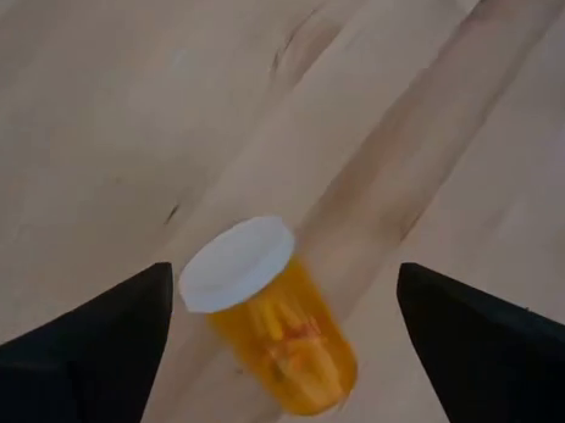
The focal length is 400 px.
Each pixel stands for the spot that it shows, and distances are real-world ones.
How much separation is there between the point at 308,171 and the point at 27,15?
0.12 meters

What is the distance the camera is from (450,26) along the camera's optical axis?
0.657 ft

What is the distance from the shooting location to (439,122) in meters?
0.20

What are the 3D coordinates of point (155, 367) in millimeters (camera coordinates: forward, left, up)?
(90, 30, -37)

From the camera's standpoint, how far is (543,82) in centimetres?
23.2

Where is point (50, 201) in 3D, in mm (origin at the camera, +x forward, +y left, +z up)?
(133, 82, 3)

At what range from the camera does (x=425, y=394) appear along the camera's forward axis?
21.8cm

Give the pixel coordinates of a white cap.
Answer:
(236, 263)

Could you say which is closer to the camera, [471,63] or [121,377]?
[121,377]

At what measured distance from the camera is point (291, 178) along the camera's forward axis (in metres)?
0.17

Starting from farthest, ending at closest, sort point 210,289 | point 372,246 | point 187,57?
point 372,246 > point 187,57 > point 210,289

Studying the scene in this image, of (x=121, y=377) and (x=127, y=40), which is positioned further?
(x=127, y=40)

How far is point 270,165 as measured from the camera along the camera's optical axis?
16.7 centimetres

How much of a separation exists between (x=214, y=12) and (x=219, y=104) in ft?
0.11

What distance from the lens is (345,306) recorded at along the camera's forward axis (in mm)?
190

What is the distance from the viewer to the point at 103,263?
0.467 ft

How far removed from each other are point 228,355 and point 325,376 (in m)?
0.04

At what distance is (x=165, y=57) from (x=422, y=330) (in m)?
0.12
